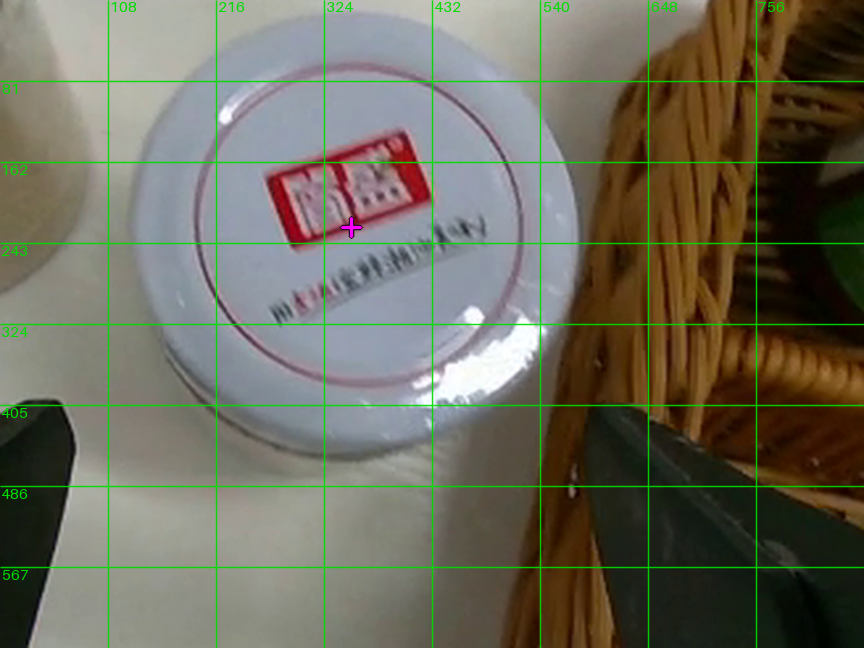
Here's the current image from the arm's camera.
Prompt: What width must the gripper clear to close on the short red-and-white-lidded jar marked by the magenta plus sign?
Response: 6 cm or so.

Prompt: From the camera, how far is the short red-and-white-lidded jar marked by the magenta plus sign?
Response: Somewhere near 14 cm.

